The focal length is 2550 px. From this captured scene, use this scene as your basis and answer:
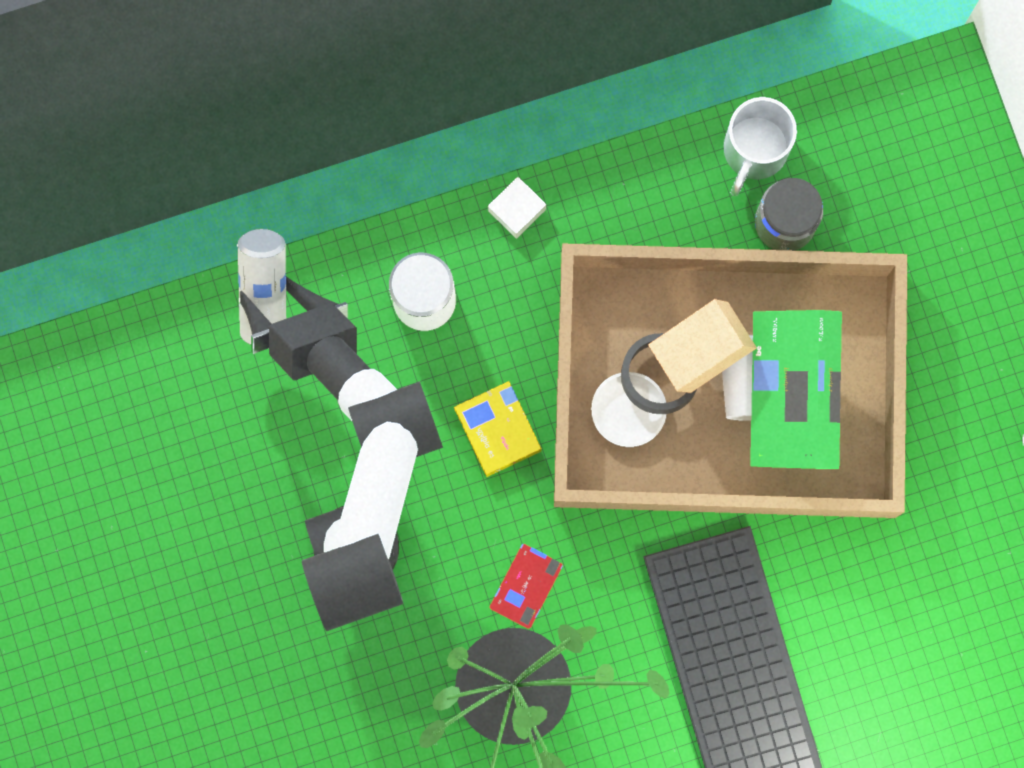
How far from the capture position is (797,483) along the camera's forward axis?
2988mm

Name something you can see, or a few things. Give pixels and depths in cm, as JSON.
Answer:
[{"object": "block", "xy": [517, 207], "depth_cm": 300.8}, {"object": "can", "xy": [422, 291], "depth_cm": 291.4}]

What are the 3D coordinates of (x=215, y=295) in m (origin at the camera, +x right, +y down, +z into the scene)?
(-0.352, -0.105, 3.026)

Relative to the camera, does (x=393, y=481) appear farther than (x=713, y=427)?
No

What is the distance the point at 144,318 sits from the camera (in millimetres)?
3023

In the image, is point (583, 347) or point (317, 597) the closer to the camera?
point (317, 597)

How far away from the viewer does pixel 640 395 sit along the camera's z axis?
9.698 feet

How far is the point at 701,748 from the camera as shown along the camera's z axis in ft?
9.626

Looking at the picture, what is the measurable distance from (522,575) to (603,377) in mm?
252

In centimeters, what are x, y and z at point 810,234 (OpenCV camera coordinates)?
(34.7, -17.4, 295.7)

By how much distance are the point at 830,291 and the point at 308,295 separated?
2.051 ft

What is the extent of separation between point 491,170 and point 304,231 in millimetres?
298

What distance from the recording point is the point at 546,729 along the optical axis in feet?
9.304

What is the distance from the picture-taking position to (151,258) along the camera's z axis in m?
3.842

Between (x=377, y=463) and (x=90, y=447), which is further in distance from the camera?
(x=90, y=447)

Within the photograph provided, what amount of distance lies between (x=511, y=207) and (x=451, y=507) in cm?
36.1

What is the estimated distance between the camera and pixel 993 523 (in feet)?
9.787

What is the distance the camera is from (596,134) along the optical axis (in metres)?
3.865
